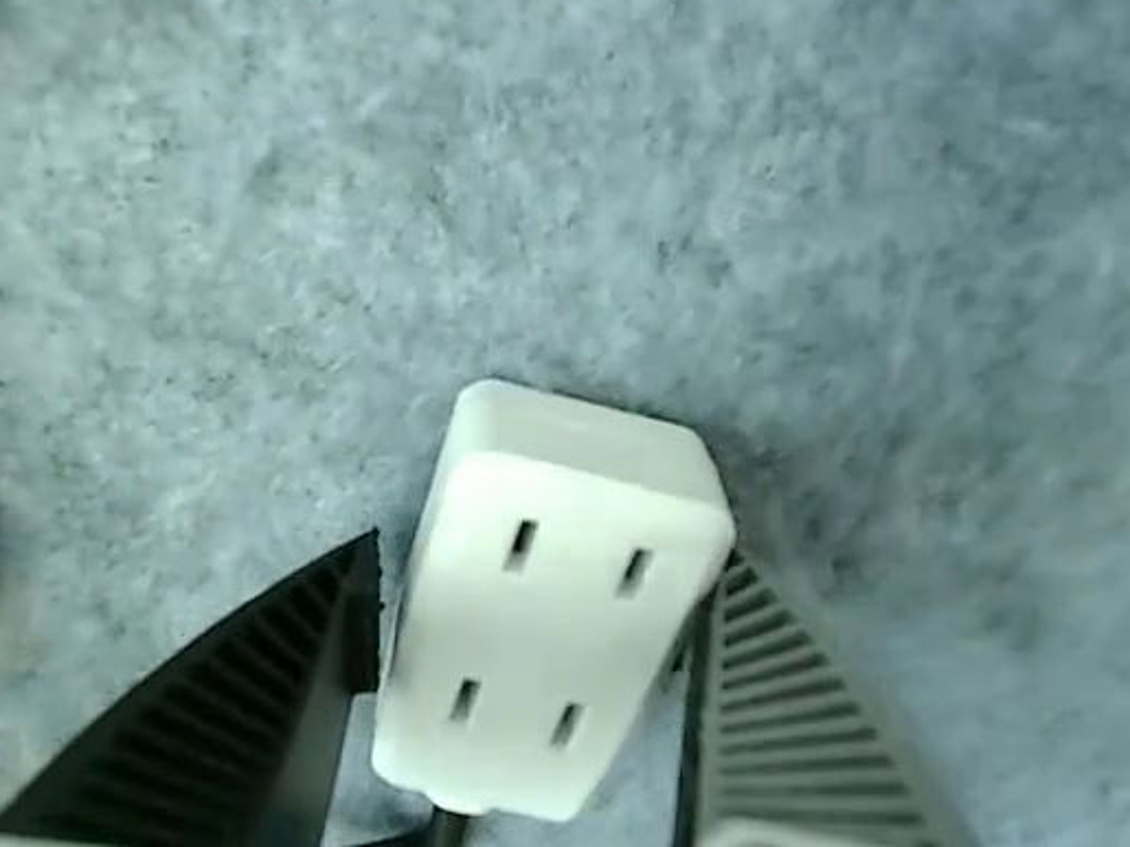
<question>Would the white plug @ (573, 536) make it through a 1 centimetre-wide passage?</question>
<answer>Nope</answer>
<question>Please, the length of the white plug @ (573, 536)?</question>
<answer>5.0 centimetres</answer>
